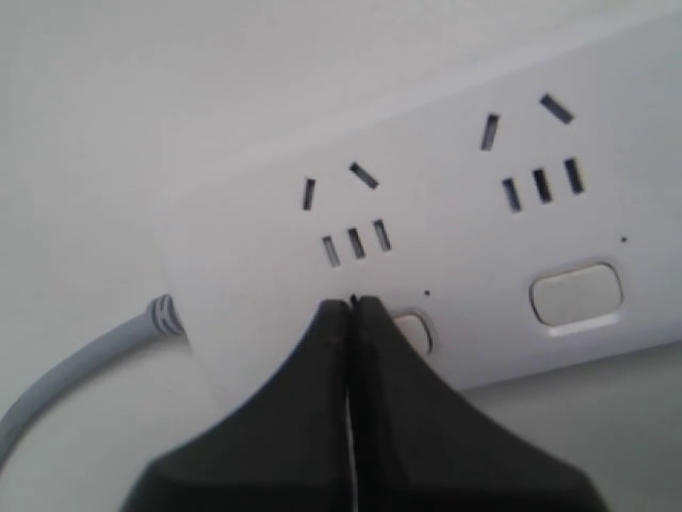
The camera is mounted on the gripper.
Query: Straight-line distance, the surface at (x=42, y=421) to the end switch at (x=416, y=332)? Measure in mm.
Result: 136 mm
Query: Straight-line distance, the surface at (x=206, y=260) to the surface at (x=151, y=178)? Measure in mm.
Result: 40 mm
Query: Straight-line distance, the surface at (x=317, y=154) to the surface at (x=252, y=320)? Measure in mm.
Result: 46 mm
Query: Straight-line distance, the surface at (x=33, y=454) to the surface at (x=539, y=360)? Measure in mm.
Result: 170 mm
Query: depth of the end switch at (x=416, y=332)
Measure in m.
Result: 0.127 m
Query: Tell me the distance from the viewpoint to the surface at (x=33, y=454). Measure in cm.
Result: 18.3 cm
